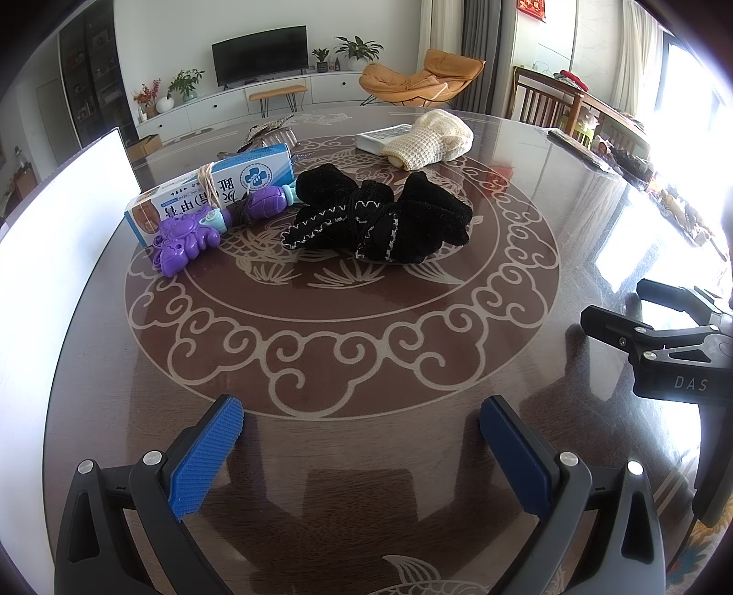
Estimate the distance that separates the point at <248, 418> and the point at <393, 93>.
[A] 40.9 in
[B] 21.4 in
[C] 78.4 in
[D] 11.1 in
C

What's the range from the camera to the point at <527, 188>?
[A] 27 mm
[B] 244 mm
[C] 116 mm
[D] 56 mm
B

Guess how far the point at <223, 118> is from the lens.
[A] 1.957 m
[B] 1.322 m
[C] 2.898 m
A

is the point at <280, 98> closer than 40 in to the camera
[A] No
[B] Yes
A

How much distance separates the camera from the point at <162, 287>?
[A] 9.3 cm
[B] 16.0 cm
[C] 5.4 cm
B

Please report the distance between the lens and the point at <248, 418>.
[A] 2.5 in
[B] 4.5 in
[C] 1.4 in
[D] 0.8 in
B

